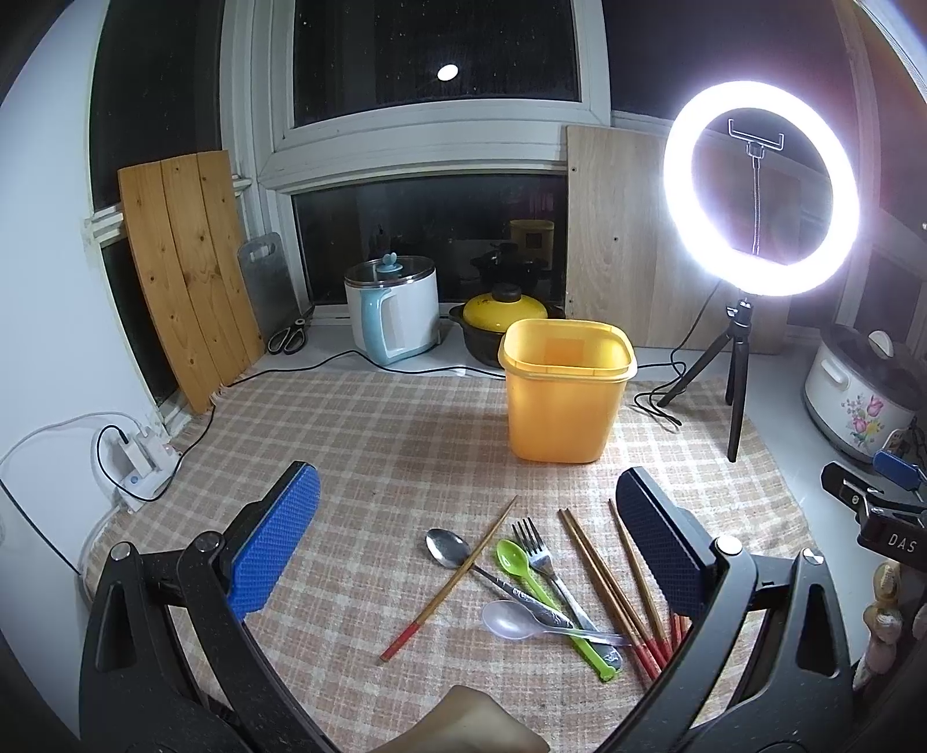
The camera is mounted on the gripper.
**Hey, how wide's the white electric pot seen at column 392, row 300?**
Approx. 158 millimetres

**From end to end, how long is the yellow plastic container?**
Approx. 171 millimetres

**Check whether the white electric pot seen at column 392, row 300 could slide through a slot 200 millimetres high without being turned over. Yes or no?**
Yes

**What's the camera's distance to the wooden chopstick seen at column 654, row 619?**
Approx. 226 millimetres

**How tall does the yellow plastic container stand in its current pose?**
Approx. 140 millimetres

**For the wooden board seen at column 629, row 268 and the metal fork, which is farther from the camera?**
The wooden board

